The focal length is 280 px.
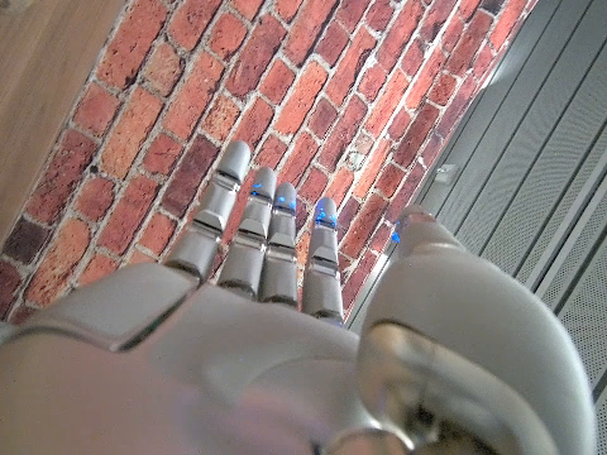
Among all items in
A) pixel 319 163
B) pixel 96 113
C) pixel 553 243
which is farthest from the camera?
pixel 553 243

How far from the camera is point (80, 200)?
61.9 centimetres

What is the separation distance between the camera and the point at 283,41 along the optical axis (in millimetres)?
674

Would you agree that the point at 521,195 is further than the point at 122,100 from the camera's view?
Yes

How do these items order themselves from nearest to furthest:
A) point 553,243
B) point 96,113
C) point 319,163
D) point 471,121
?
point 96,113 → point 319,163 → point 553,243 → point 471,121

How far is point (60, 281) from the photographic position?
2.076ft

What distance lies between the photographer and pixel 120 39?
585mm

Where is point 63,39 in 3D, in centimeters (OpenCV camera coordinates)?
(-38.2, -27.6, 46.7)

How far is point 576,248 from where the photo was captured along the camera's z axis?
3.622ft

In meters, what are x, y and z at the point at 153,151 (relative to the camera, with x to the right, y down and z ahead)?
(-0.333, -0.157, 0.640)

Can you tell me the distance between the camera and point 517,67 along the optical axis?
1.821 m

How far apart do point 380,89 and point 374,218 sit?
329mm

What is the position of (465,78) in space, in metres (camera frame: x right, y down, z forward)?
(0.481, -0.404, 0.835)

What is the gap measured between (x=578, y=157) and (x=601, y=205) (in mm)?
258

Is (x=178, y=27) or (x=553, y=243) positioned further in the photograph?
(x=553, y=243)

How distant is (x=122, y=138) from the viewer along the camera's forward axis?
0.618 m

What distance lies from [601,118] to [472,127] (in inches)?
27.49

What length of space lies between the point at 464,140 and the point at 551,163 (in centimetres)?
61.7

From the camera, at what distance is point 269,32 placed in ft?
2.169

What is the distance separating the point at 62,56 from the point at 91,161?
0.192 metres

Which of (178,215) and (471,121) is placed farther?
(471,121)

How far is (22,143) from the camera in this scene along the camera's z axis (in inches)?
19.35

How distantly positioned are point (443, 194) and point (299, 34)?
1.478m
